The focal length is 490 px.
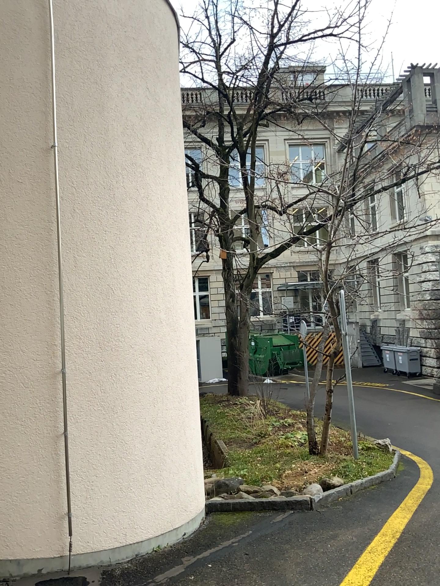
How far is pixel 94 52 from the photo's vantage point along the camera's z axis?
353 centimetres

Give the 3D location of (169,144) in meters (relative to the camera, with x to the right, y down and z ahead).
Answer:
(-0.41, -1.18, 4.05)

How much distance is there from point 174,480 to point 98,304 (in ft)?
4.96

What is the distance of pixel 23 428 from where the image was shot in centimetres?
312

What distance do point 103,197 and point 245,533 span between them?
280 cm

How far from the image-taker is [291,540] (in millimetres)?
3689

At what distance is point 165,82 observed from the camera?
161 inches

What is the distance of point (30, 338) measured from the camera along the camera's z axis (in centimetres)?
317

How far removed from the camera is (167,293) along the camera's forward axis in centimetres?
387

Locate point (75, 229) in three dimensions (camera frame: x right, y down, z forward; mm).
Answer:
(-983, -396, 3344)

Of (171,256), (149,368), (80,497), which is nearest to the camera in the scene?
(80,497)

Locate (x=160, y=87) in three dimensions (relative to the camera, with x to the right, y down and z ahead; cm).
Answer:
(-49, -166, 406)

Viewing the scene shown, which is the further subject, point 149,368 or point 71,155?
point 149,368

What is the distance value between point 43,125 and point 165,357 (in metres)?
1.88

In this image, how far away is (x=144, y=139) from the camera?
3830 millimetres

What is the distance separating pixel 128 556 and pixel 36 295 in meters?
1.89

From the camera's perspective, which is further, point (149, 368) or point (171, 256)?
point (171, 256)

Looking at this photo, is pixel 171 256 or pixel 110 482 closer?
pixel 110 482

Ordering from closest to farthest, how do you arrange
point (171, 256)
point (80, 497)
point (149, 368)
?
point (80, 497) < point (149, 368) < point (171, 256)

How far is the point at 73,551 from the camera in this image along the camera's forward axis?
3.17m

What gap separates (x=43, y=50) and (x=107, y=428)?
2.63 metres

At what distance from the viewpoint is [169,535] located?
12.1ft

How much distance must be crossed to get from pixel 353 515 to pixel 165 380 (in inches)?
79.8
